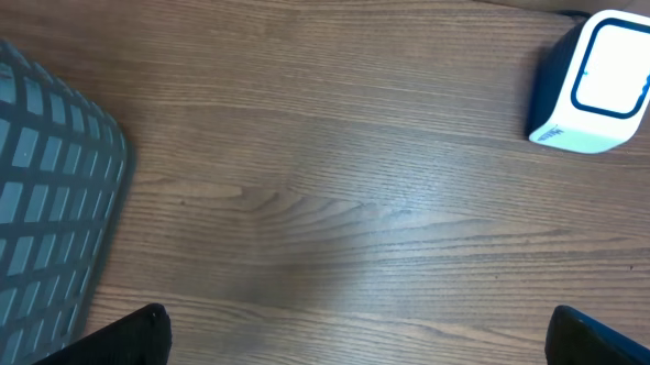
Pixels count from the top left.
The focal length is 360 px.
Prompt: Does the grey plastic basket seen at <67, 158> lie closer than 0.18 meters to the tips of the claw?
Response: no

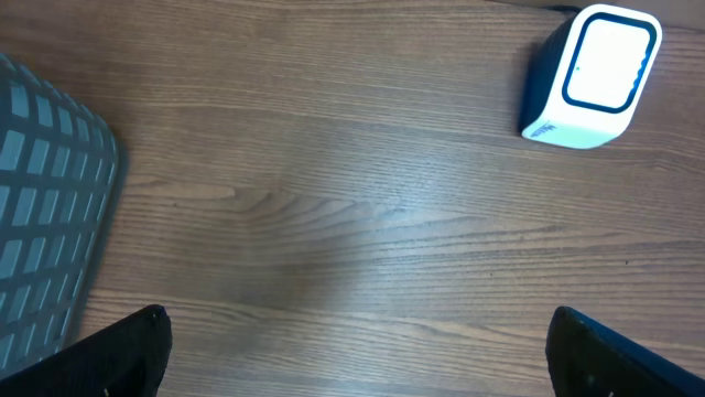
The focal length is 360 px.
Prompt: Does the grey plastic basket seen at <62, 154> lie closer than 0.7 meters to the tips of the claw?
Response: yes

